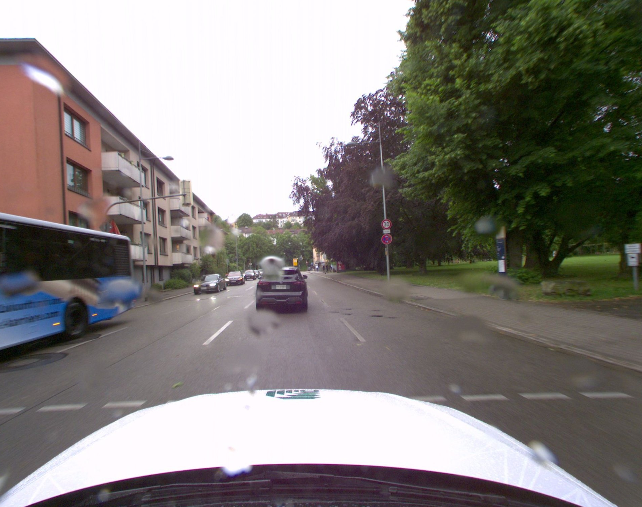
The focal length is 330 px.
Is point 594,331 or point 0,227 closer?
point 0,227

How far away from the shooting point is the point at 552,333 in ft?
23.1

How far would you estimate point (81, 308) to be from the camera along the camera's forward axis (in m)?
7.82

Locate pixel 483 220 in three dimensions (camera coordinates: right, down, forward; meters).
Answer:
(7.29, -1.43, 15.84)

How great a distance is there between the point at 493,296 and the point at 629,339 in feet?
21.1

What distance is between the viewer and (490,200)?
16490 mm

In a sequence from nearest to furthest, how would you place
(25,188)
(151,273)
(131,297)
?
(131,297) < (25,188) < (151,273)

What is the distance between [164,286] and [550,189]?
29.7m

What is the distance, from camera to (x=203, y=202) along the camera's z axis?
1825 inches

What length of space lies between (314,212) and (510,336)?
3864 centimetres

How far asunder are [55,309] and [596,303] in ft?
47.3

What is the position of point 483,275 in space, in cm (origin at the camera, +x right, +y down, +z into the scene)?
(770, 107, 1659)

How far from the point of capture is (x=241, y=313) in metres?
10.8

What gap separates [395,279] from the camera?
2544 centimetres

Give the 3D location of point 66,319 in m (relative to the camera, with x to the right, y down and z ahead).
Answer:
(-6.27, 1.59, 7.31)

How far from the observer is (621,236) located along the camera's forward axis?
14.9 m

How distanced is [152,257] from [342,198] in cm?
2063

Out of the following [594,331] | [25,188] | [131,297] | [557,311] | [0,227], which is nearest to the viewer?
[0,227]

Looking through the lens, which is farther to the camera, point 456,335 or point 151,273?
point 151,273

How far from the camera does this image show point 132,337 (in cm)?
745

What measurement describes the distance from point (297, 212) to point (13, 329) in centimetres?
4145

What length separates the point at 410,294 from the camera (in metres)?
16.0
